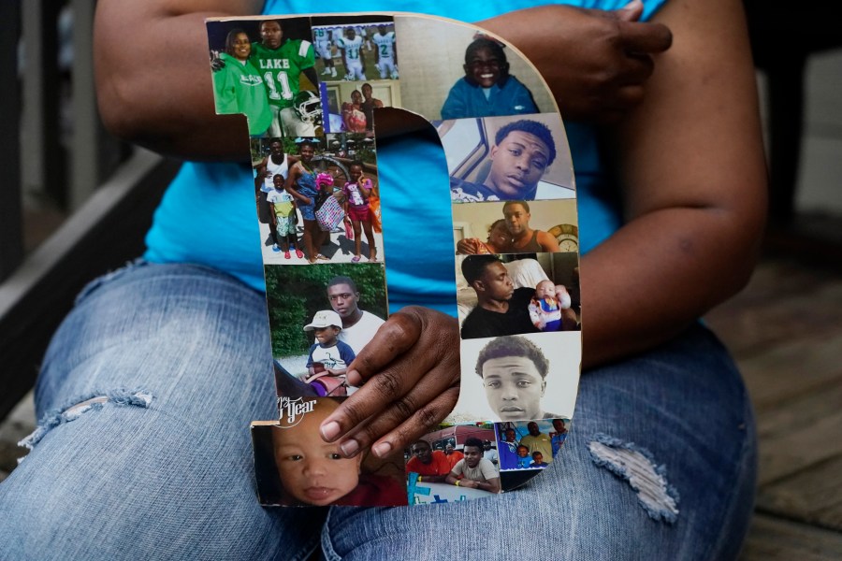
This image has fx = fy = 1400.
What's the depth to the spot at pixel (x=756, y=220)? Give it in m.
1.178
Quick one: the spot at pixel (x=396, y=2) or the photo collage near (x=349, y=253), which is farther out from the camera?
spot at pixel (x=396, y=2)
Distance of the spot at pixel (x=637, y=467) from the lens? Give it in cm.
110.1
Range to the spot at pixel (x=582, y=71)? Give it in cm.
112.1
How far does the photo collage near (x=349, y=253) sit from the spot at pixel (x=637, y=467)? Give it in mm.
292
